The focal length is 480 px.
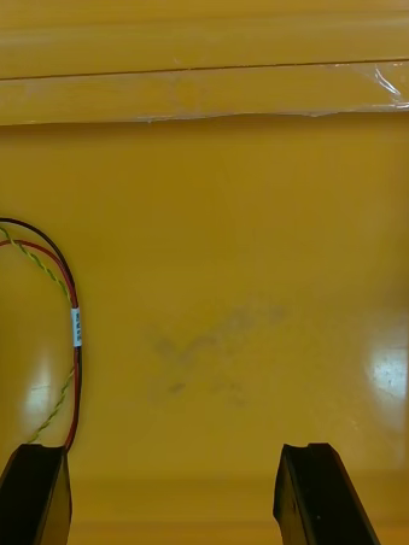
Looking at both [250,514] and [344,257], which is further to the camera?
[250,514]

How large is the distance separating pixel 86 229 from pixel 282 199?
0.101 meters

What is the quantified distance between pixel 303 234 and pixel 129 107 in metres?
0.123

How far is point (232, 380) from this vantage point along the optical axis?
28.2 cm

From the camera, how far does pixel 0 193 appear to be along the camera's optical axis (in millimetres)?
232

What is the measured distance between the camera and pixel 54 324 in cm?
26.4

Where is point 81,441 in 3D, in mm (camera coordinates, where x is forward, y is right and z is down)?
(299, -76, 104)

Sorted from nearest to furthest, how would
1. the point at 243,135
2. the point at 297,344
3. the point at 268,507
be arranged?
the point at 243,135
the point at 297,344
the point at 268,507

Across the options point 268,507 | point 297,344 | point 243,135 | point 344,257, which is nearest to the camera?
point 243,135

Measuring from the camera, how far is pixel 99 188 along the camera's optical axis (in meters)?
0.233

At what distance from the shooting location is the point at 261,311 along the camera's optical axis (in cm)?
26.4

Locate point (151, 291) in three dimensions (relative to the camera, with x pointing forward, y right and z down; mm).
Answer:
(257, -29, 10)

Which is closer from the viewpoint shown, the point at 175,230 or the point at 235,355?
the point at 175,230

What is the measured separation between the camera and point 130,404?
0.945 feet

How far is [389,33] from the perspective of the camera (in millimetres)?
150

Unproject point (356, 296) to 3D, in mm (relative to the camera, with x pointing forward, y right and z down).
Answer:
(262, 81, 12)

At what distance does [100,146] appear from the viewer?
0.735ft

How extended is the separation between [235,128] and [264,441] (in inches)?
7.48

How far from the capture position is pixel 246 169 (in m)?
0.231

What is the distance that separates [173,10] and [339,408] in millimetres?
235

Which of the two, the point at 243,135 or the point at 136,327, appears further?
the point at 136,327

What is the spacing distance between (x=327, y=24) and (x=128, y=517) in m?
0.313

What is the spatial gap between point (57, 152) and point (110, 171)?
0.090 ft
